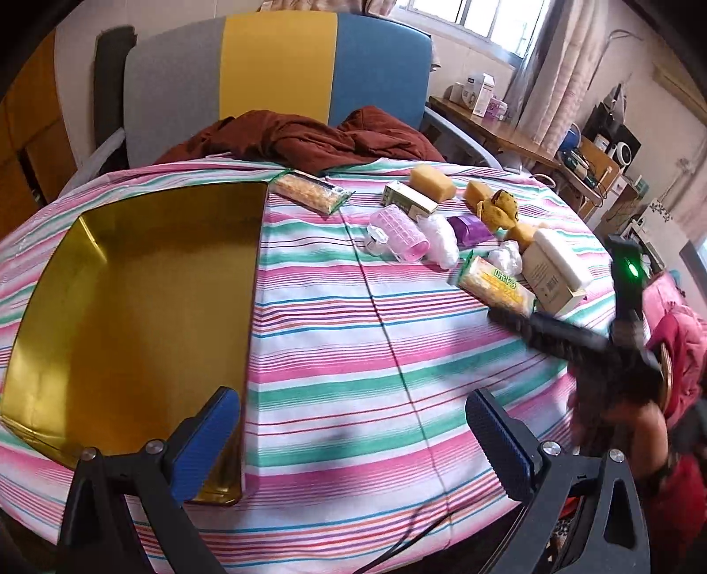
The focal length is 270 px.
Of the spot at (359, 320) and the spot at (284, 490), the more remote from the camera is the spot at (359, 320).
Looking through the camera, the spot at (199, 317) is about 21.1 cm away.
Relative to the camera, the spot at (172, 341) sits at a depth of 19.3 cm.
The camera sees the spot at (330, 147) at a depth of 37.3 cm.
